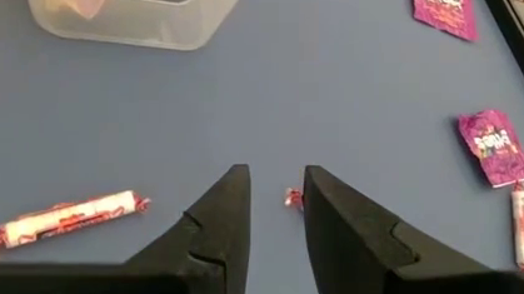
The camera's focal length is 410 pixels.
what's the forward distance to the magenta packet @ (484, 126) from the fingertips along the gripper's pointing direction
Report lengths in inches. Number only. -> 9.7
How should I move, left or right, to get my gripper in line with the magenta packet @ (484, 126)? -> right
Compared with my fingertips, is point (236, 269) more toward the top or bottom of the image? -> bottom
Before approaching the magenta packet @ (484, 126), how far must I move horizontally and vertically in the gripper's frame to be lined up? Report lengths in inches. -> right by 8.4 and down by 3.5
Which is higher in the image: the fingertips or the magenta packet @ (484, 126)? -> the magenta packet @ (484, 126)
